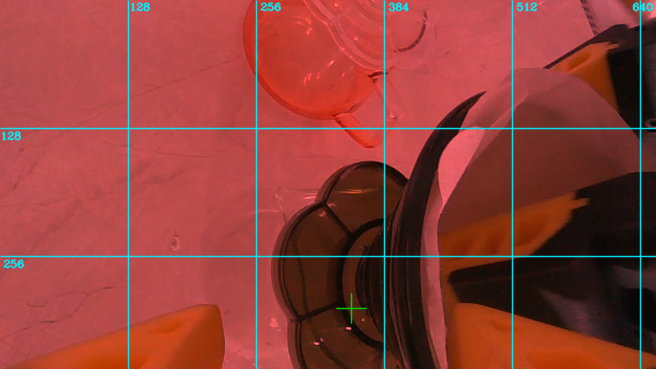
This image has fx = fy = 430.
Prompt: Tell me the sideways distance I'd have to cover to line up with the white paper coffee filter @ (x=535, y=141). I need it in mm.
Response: 56 mm right, more or less.

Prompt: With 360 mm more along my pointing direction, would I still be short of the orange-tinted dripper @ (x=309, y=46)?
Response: nope

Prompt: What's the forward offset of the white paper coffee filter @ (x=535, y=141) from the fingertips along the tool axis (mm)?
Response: 41 mm forward.

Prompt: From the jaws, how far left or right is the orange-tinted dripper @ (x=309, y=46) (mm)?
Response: From here, 16 mm left.

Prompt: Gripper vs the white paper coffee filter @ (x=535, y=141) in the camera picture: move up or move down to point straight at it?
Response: I'd say up.

